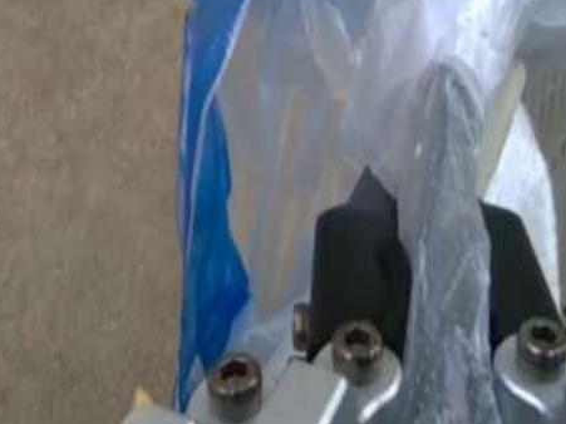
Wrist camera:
[request] The spot at (495,356) or the crinkled bag at (556,0): which one is nearer the camera?
[reply] the spot at (495,356)
[request] Quick one: depth of the spot at (329,33), in millimeters?
[reply] 159 millimeters
[request] Quick sanity check: the spot at (49,222) more than 180 millimeters out from the camera?
[reply] yep
[request] what is distance between the crinkled bag at (556,0) and the spot at (472,57)
(Unit: millimeters)
[reply] 45 millimeters
[request] depth of the spot at (63,138)
(Unit: millimeters)
[reply] 415 millimeters
[request] Distance from camera: which is greater, the spot at (37,144) or the spot at (472,57)?
[reply] the spot at (37,144)
